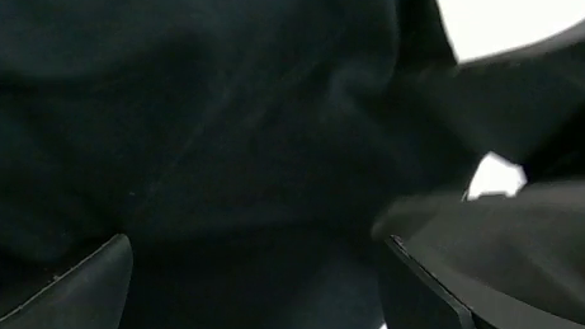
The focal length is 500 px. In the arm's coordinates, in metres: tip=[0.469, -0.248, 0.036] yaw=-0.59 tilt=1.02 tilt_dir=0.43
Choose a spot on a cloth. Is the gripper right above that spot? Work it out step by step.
Cloth: pixel (79, 107)
Where the gripper would land: (219, 234)
Offset right in the image ≈ -0.048 m
Offset up in the image ≈ 0.037 m
Image right, in the arm's axes = (cos(yaw), sin(yaw)) = (cos(-0.59), sin(-0.59)) = (0.831, -0.556)
Image up, in the arm's axes = (-sin(yaw), cos(yaw)) = (0.556, 0.831)
Move = offset right × image right + offset up × image up = -0.048 × (0.831, -0.556) + 0.037 × (0.556, 0.831) = (-0.019, 0.057) m
Goal = tip + move = (0.469, -0.248) + (-0.019, 0.057) = (0.450, -0.191) m
Length of the move = √((-0.019)² + 0.057²) = 0.060 m
Lined up (within 0.02 m)? 0.060 ≥ 0.02, so no
